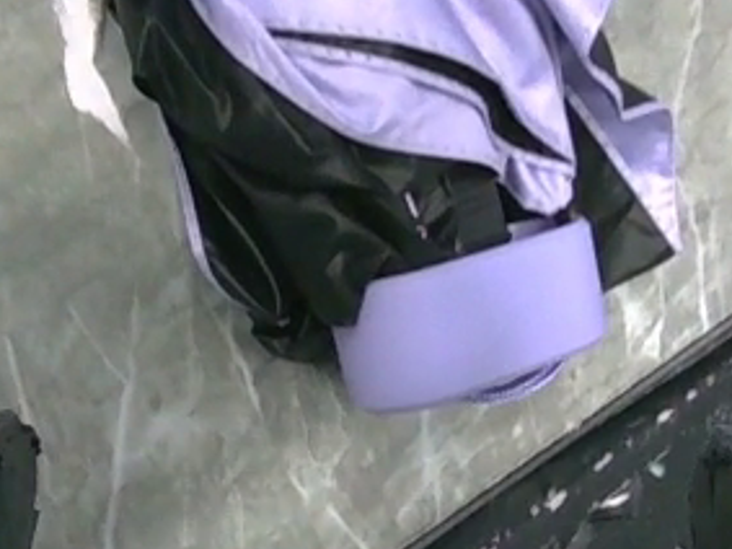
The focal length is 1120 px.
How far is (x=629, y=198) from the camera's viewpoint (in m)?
0.227

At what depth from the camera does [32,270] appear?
205mm

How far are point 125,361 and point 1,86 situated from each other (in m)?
0.055

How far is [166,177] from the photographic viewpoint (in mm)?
218

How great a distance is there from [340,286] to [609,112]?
0.071 m

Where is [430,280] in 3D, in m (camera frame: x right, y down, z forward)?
(0.011, 0.001, 0.185)

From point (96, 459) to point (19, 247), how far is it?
4.2cm

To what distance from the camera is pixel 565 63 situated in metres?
0.196

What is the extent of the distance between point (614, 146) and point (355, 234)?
73 mm

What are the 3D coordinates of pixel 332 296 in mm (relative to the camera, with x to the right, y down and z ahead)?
(-5, 4, 180)

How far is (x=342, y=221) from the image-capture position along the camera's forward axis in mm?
176

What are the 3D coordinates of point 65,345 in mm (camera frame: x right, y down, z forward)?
(-55, 13, 207)

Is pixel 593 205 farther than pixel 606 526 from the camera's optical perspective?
No

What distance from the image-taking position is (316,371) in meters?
0.232

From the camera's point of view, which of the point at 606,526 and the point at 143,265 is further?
the point at 606,526

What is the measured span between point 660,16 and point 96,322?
0.526 feet

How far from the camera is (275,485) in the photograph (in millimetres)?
227

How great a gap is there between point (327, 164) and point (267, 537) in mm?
89

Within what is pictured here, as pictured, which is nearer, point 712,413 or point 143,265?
point 143,265

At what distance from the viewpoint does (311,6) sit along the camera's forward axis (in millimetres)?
170

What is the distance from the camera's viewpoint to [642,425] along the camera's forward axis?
0.273 m
